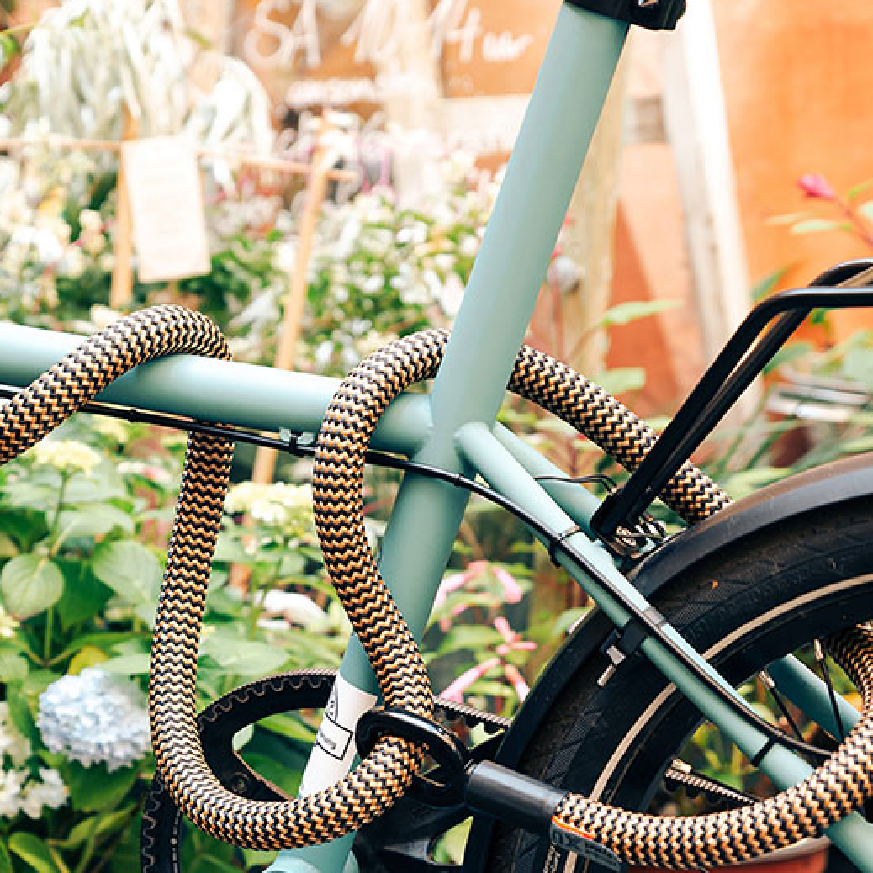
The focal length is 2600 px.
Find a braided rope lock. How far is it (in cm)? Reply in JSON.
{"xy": [377, 606], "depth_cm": 125.3}
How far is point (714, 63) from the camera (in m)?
2.331
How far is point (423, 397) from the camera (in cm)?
126.8
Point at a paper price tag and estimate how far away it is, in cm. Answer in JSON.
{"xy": [164, 207], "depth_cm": 197.9}
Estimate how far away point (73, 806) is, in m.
1.613
